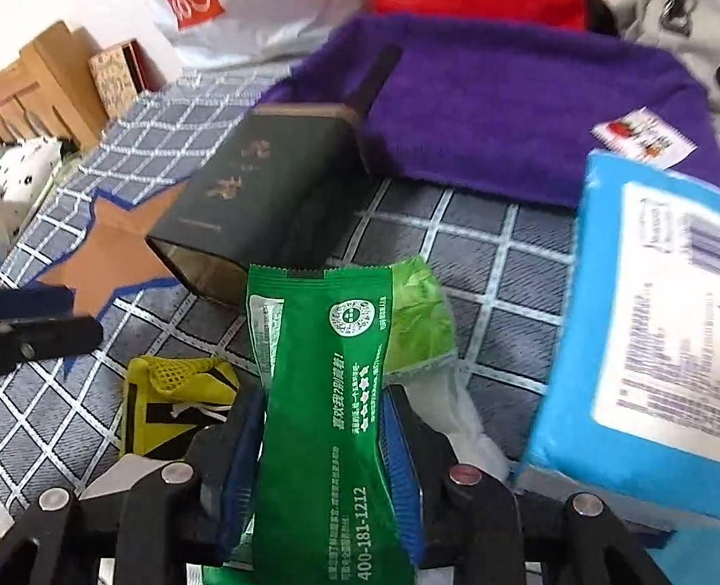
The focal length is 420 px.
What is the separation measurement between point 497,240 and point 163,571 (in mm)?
222

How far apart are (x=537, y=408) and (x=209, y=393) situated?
0.514ft

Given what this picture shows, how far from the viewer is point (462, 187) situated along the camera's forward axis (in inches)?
10.05

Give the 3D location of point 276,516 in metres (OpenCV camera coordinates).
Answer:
(-0.021, 0.061, 0.099)

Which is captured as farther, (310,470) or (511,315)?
(511,315)

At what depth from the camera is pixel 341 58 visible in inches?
13.59

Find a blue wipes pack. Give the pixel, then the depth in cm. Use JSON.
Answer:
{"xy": [657, 331], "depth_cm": 12.4}

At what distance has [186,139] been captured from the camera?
36.1cm

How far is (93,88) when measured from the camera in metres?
0.716

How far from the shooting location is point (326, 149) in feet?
0.700

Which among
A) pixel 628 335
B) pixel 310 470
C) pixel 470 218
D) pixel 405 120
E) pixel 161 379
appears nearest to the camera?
pixel 310 470

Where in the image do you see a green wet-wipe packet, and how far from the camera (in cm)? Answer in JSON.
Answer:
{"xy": [347, 344], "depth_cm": 12.8}

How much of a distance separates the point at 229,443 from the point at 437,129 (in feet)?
0.885

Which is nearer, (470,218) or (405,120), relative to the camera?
(470,218)

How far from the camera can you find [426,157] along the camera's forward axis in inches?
9.37

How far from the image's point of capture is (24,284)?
29.2 cm

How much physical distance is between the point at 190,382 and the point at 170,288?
0.092 metres

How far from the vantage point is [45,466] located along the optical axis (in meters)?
0.194

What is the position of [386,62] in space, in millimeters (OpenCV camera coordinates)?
(30, -221, 356)
